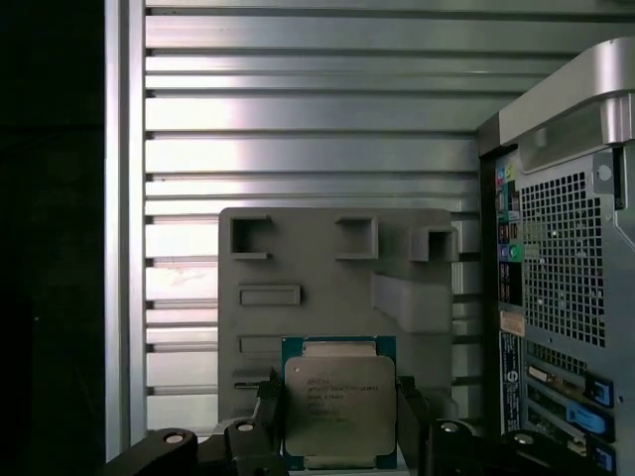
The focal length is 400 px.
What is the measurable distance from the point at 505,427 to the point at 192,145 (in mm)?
392

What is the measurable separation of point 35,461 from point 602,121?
1548 mm

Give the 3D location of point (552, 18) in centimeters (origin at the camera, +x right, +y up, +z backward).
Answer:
(23.7, 22.4, -39.0)

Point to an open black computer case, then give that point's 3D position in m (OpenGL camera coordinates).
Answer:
(565,247), at (0.173, -0.004, -0.271)

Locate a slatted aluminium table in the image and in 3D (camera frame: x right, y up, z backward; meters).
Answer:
(298, 98), at (-0.017, 0.137, -0.377)

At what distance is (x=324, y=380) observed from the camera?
0.494 ft

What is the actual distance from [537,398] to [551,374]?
4.3cm

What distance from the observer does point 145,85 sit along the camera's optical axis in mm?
371

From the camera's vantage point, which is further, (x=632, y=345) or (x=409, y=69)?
(x=409, y=69)

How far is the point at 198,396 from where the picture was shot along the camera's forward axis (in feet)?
1.20

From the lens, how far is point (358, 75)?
380 mm

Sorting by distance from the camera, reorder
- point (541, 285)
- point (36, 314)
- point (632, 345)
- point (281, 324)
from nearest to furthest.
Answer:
point (632, 345) → point (541, 285) → point (281, 324) → point (36, 314)

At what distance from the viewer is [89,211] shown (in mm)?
1180

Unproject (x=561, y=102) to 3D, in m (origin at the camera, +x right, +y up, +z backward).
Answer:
(0.157, 0.089, -0.249)

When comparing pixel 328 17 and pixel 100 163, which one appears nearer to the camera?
pixel 328 17

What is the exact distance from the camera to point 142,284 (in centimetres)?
36.6

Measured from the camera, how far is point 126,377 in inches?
14.37

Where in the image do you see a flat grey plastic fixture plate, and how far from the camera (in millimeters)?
[326,268], 367 millimeters

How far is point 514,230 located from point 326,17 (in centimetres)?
26.6

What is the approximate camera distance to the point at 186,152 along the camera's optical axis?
1.217ft
